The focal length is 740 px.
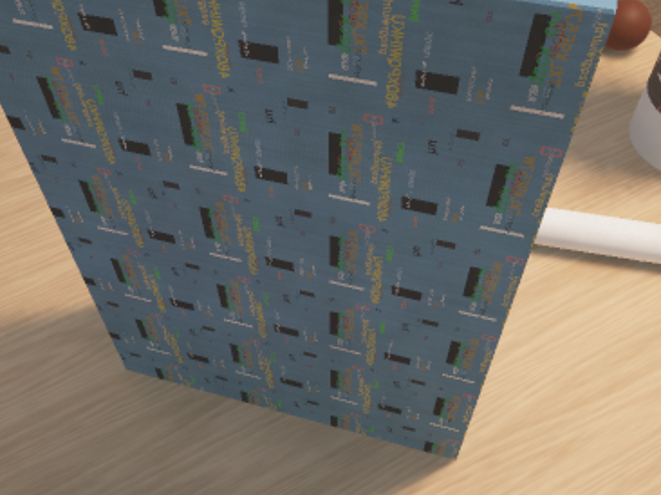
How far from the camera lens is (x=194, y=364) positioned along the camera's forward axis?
0.406m

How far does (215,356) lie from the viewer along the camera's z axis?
0.391m

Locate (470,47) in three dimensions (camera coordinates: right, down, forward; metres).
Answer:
(0.037, -0.053, 0.200)

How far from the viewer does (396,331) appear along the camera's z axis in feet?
1.051

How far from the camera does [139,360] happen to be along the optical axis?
1.389 feet

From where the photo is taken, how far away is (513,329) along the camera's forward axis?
1.502 feet

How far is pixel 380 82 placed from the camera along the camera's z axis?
217 millimetres

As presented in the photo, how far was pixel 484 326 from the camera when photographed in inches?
11.76

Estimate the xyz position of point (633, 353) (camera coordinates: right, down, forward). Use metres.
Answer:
(0.180, 0.063, 0.448)

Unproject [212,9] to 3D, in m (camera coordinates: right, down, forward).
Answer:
(-0.034, -0.068, 0.213)

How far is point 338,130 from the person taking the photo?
0.237 m

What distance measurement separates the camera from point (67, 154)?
287 millimetres
